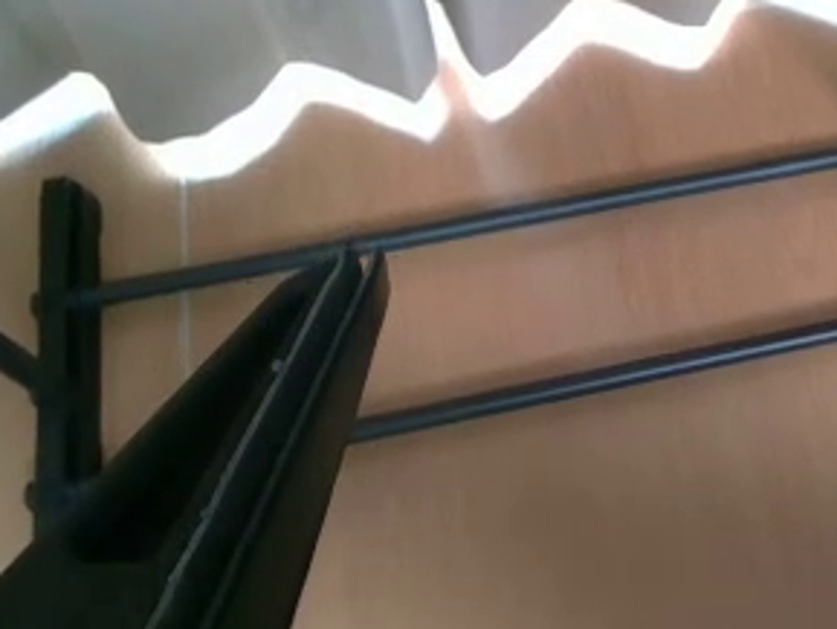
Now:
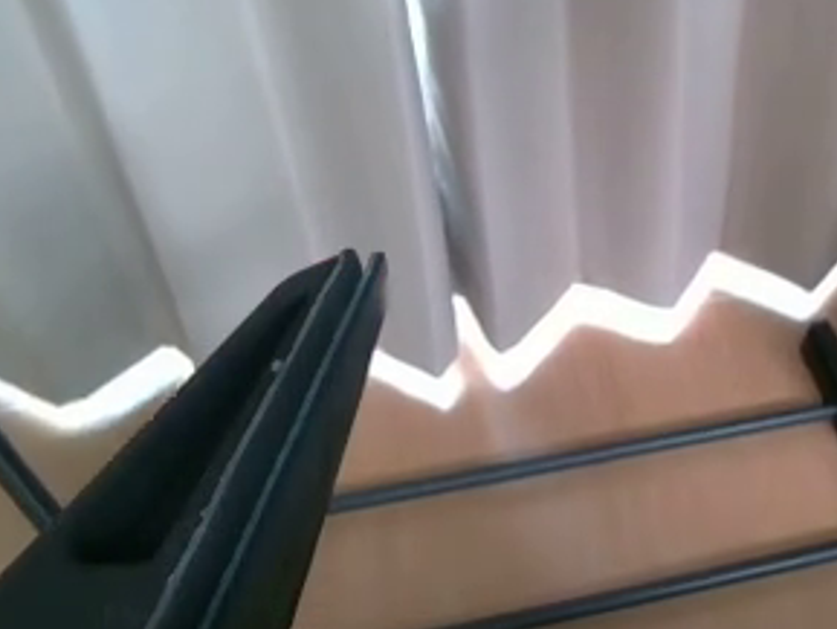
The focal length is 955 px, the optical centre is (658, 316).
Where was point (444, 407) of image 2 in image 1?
[425, 137]
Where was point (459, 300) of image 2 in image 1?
[433, 6]
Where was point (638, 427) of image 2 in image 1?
[658, 166]
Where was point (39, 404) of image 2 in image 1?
out of view
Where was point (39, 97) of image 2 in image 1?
out of view
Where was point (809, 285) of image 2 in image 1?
out of view
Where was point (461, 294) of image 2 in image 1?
out of view
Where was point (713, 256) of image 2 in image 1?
out of view
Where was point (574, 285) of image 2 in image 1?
out of view
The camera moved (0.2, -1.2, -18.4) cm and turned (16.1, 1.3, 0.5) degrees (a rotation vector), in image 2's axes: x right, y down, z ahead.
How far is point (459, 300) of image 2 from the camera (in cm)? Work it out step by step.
In image 1: (433, 6)
Lens distortion: small
Without the rotation = (433, 6) rotated by (-16.1, -1.3, -0.5) degrees = (420, 286)
Parallax in x = 420 - 459 = -39 px
Pixels from centre = 420 - 658 = -238 px
Depth = (focal length × move right - pixels from centre × move ahead) / parallax = (955 × 0.2 - (-238) × (-18.4)) / (-39) = (191 - 4379.2) / (-39) = -4188.2 / (-39) = 107.4 cm
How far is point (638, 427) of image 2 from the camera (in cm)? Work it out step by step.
In image 1: (658, 166)
Lens distortion: small
Without the rotation = (658, 166) rotated by (-16.1, -1.3, -0.5) degrees = (636, 436)
Parallax in y = 436 - 427 = 9 px, too small to triangulate
Depth ≈ 108.1 cm
